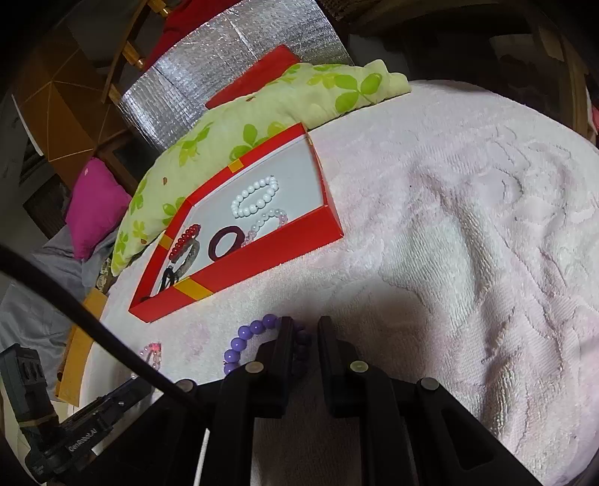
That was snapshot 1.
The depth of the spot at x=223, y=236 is twenty-four centimetres.
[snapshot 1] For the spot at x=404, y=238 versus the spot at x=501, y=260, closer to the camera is the spot at x=501, y=260.
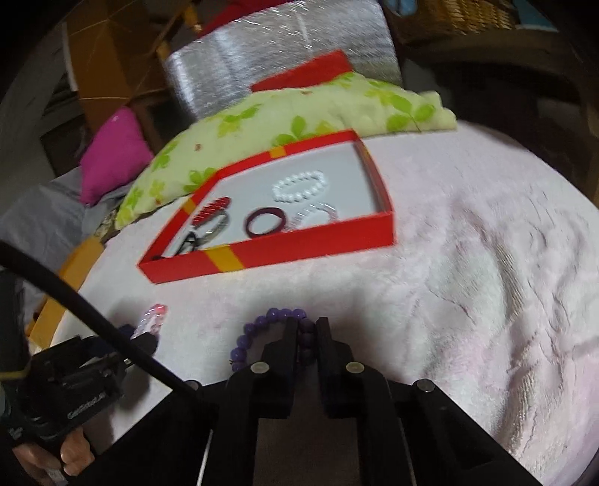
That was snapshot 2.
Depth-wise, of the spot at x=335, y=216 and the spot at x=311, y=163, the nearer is the spot at x=335, y=216.
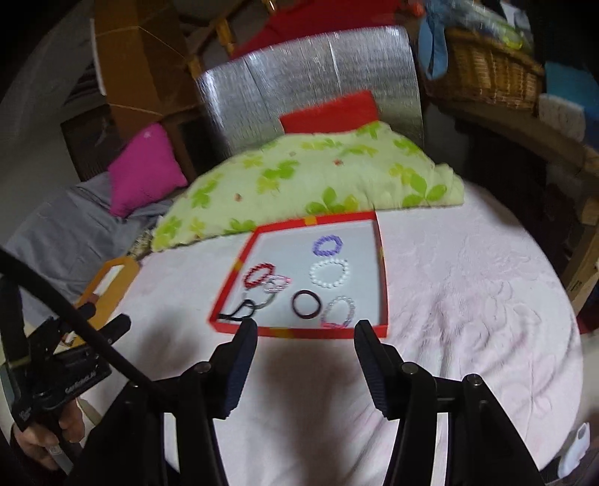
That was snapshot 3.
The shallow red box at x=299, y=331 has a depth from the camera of twenty-nine centimetres.
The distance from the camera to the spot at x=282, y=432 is twenty-one centimetres.
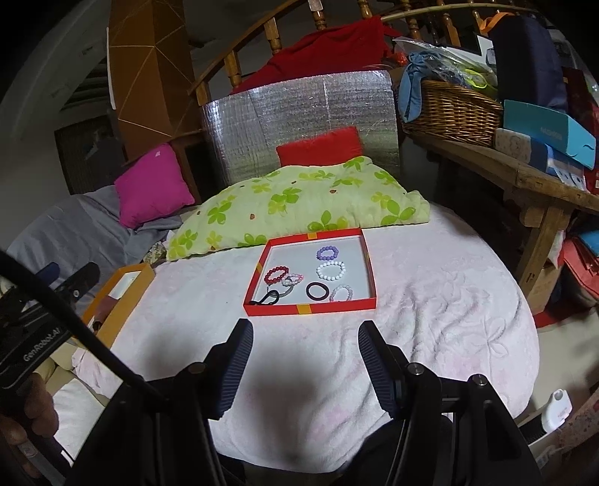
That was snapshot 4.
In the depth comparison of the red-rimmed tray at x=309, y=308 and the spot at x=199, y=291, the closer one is the red-rimmed tray at x=309, y=308.
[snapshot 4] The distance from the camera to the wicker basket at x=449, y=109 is fifty-one centimetres.
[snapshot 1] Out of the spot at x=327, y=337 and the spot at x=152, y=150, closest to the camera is the spot at x=327, y=337.
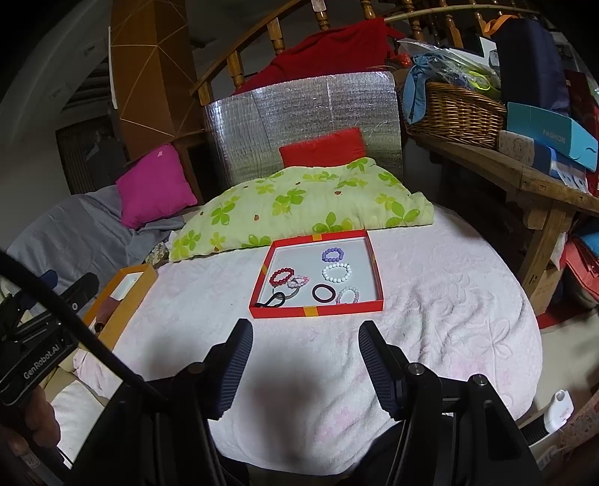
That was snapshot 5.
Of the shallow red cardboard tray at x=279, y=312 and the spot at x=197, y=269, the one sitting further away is the spot at x=197, y=269.
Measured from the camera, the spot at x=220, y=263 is sixty-seven centimetres away.
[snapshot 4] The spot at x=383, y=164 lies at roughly one hundred five centimetres from the camera.
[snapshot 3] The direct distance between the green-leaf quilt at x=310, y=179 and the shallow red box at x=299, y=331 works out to thirty-five centimetres.
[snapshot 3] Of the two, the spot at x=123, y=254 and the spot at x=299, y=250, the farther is the spot at x=123, y=254.
